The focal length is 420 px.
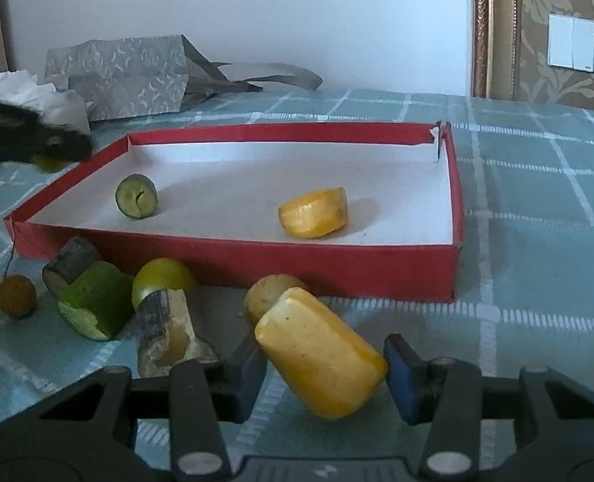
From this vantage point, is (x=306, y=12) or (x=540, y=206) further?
(x=306, y=12)

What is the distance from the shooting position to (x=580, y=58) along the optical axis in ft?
1.787

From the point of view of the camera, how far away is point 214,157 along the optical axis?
0.401 metres

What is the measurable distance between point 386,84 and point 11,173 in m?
0.666

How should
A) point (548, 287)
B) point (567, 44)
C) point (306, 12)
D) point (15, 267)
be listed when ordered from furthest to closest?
point (306, 12) > point (567, 44) > point (15, 267) > point (548, 287)

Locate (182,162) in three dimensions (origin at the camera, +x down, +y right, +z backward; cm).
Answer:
(-7.8, -11.5, -41.1)

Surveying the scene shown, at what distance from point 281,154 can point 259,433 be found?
0.277 m

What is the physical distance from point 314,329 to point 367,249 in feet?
0.271

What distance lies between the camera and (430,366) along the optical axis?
96 millimetres

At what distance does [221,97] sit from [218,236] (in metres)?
0.451

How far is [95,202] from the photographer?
34.9cm

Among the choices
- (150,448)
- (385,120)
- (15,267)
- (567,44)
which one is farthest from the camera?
(567,44)

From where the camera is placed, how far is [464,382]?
0.082 metres

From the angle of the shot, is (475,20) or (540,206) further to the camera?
(475,20)

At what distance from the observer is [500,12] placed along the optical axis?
552mm

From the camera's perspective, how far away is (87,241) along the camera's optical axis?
23.6 cm

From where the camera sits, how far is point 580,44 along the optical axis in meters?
0.533

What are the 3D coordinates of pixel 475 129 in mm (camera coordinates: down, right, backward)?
(-128, 203, -443)

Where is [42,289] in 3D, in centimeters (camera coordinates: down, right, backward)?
(3.3, -17.1, -24.7)

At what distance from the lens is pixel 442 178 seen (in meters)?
0.318

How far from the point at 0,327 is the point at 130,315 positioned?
3.76 inches

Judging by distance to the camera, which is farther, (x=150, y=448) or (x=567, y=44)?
(x=567, y=44)
